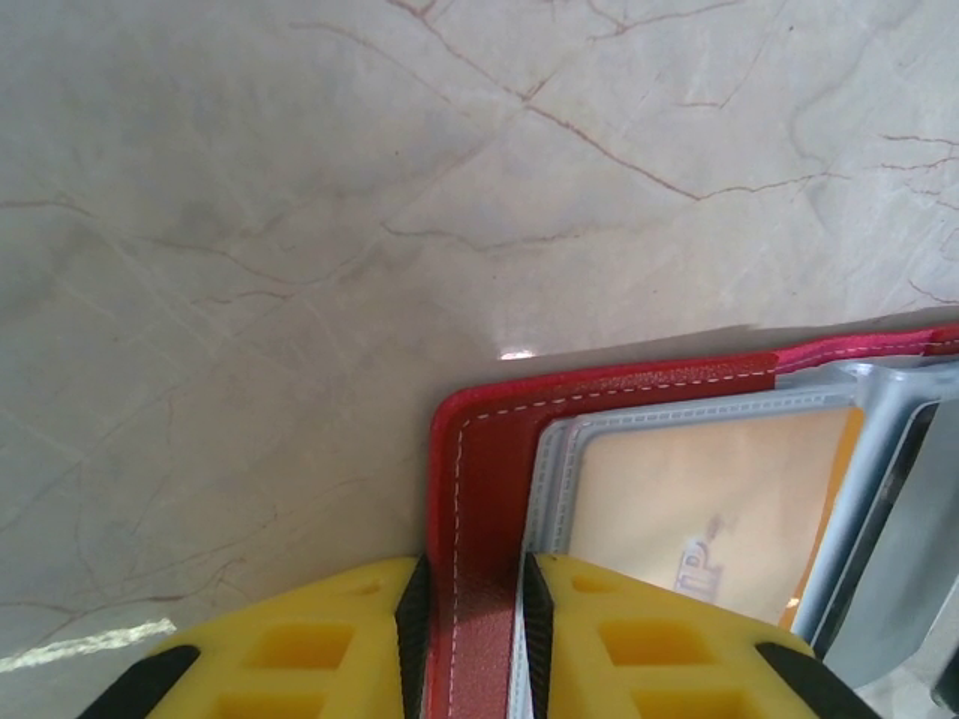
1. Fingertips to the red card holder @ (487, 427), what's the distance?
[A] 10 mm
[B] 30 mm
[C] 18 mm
[B]
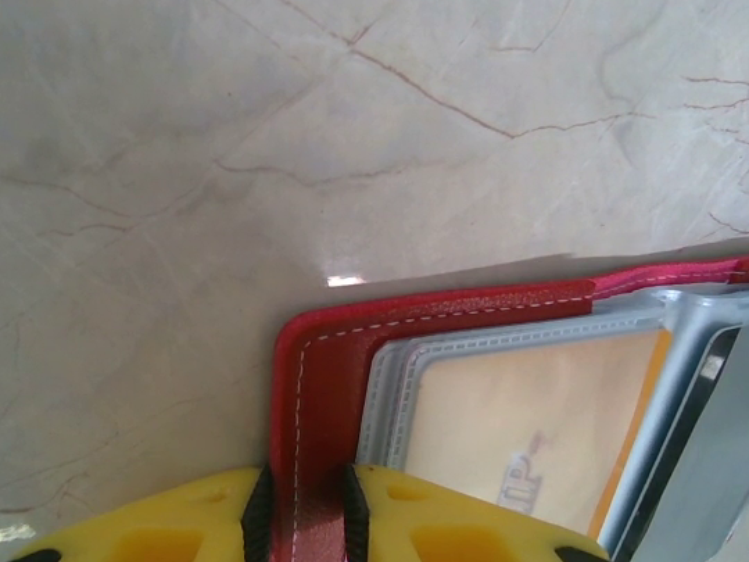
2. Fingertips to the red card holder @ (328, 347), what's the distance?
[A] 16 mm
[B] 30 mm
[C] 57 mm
[B]
